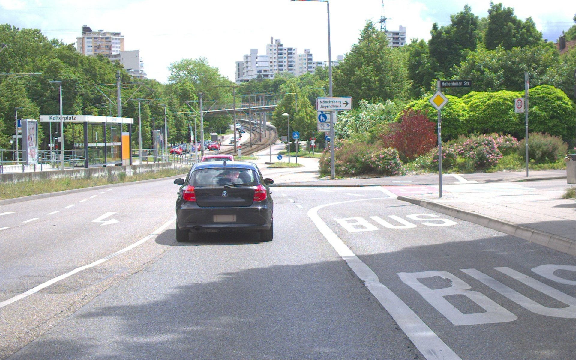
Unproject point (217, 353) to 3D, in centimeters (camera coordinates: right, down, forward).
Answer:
(-53, 137, 800)

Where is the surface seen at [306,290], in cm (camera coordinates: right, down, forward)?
(23, 129, 1165)

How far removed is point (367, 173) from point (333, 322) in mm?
36998

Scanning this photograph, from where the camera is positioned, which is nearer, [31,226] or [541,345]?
[541,345]

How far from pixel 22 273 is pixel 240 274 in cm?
278

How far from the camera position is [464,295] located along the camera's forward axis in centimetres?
1096

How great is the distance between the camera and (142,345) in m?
8.40

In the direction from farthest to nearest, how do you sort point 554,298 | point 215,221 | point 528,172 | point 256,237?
point 528,172, point 256,237, point 215,221, point 554,298

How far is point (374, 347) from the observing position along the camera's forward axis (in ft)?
27.6

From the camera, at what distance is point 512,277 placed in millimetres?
12179

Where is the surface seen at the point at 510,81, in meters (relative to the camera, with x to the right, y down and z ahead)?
(14.38, -6.05, 66.01)

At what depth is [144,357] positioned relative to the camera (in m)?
7.91

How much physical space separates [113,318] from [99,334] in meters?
0.85

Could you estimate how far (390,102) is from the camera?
6854cm

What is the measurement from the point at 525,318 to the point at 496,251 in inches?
226

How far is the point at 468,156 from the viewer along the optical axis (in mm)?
47066

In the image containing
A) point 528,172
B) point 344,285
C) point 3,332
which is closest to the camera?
point 3,332

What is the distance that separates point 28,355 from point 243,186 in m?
9.39

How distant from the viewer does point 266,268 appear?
1386 centimetres

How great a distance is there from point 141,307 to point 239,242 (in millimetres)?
7622

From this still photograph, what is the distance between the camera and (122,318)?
9712 mm

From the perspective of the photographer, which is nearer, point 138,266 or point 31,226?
point 138,266

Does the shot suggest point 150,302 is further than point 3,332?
Yes
